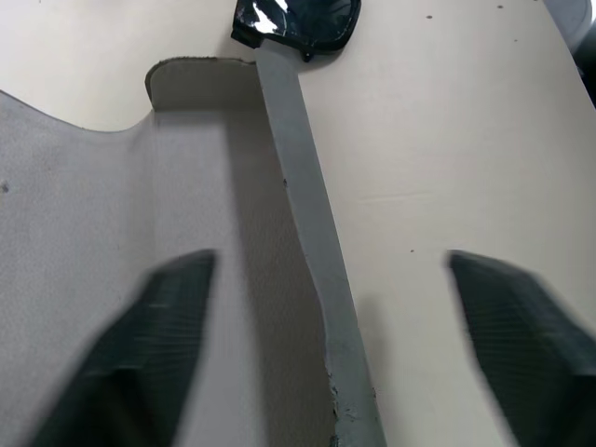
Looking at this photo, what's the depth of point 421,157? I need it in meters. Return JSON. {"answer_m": 0.15}
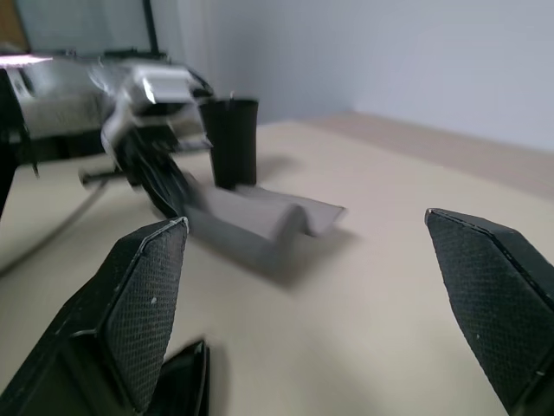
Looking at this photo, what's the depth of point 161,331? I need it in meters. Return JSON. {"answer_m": 0.08}
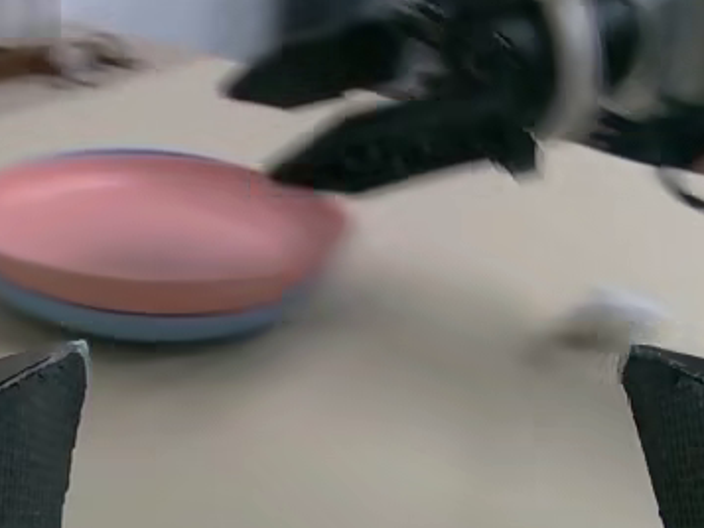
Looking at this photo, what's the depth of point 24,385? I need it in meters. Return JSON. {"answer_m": 0.08}
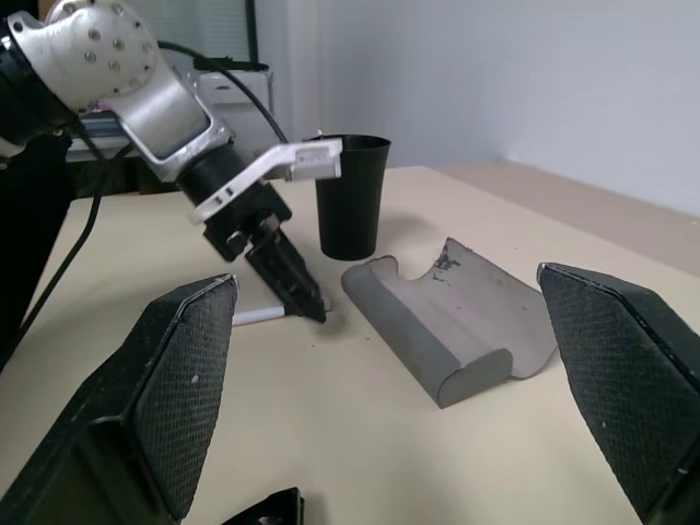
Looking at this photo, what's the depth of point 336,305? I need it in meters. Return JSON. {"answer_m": 0.37}
